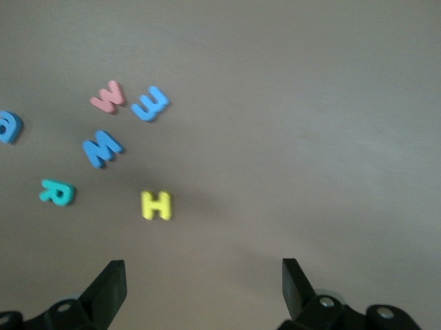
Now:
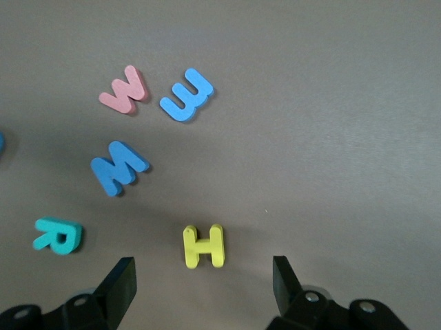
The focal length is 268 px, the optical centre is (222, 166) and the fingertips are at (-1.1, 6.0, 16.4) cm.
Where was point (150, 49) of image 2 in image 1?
[126, 70]
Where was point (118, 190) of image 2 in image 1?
[101, 163]
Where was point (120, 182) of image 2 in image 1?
[103, 158]
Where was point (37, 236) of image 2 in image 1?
[42, 191]
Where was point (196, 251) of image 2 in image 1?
[150, 208]
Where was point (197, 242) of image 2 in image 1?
[151, 202]
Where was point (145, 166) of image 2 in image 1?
[120, 148]
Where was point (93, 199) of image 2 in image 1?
[83, 168]
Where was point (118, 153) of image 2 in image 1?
[101, 139]
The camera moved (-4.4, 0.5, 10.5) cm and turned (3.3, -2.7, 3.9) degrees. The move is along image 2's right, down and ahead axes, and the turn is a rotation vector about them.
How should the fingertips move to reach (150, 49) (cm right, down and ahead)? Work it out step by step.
In image 1: (126, 70)
Lens distortion: small
Corrected for the turn = (126, 70) rotated by (-3.3, 2.7, -3.9) degrees = (136, 94)
Shift in y = 94 - 49 = 45 px
Pixels from centre = 94 - 166 = -72 px
Depth = (focal length × move down - pixels from centre × move ahead) / shift = (268 × 0.5 - (-72) × 10.5) / 45 = (134 - (-756)) / 45 = 890 / 45 = 19.8 cm
Right of the camera = (x - centre x) × depth / focal length = (150 - 222) × 19.8 / 268 = -5.3 cm
Down from the camera = (y - centre y) × depth / focal length = (49 - 166) × 19.8 / 268 = -8.6 cm
Offset = (right, down, depth) - fingertips = (-5.3, -8.6, 19.8) - (-1.1, 6.0, 16.4) = (-4.2, -14.6, 3.4) cm
Would the fingertips close on that exact spot? no
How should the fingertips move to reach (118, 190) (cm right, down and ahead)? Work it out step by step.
In image 1: (101, 163)
Lens distortion: small
Corrected for the turn = (101, 163) rotated by (-3.3, 2.7, -3.9) degrees = (116, 186)
Shift in y = 186 - 190 = -4 px, too small to triangulate
Depth by eye ≈ 20.5 cm
Right of the camera = (x - centre x) × depth / focal length = (118 - 222) × 20.5 / 268 = -8.0 cm
Down from the camera = (y - centre y) × depth / focal length = (190 - 166) × 20.5 / 268 = 1.8 cm
Offset = (right, down, depth) - fingertips = (-8.0, 1.8, 20.5) - (-1.1, 6.0, 16.4) = (-6.9, -4.2, 4.1) cm
Would the fingertips close on that exact spot? no
